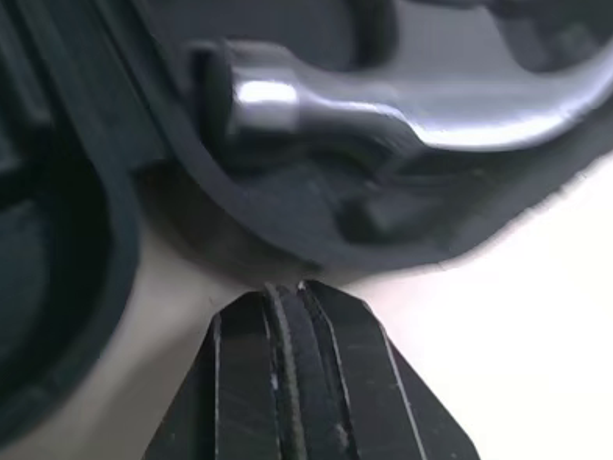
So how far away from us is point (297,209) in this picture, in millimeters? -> Close to 116 mm.
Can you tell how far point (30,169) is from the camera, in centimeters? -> I'd say 10.0 cm.
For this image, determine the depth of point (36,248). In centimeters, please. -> I'd estimate 10.0 cm.
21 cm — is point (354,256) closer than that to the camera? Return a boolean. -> True
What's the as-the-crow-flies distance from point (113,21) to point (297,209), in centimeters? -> About 4.9 cm, straight-line.
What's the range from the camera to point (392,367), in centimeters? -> Around 7.2 cm.
